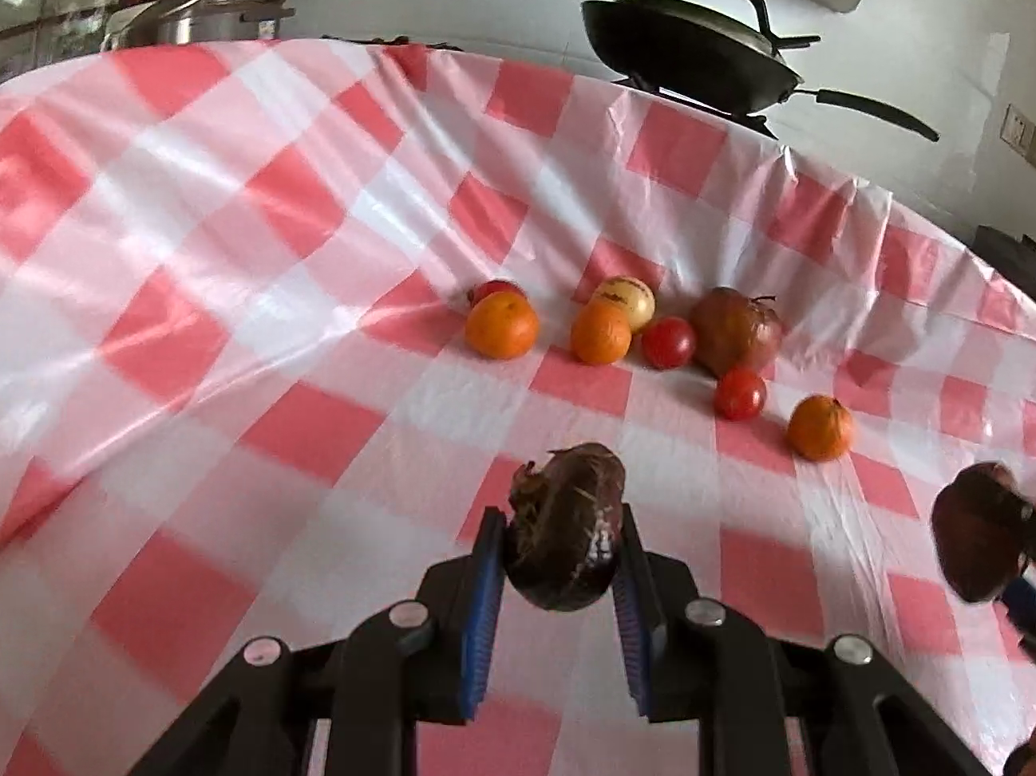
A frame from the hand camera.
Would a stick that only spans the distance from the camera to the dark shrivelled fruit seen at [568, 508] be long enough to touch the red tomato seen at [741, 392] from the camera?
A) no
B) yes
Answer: A
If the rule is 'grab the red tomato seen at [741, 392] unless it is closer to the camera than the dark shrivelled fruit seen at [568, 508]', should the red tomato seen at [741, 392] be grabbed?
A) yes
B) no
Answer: A
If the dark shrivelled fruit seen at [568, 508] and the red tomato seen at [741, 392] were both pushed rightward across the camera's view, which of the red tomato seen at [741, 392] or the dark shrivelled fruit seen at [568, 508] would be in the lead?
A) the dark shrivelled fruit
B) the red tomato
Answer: B
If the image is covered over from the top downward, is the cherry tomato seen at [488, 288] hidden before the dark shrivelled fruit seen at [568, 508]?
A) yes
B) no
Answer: A
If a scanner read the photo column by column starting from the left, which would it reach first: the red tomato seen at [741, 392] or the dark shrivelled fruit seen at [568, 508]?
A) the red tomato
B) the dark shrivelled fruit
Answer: B
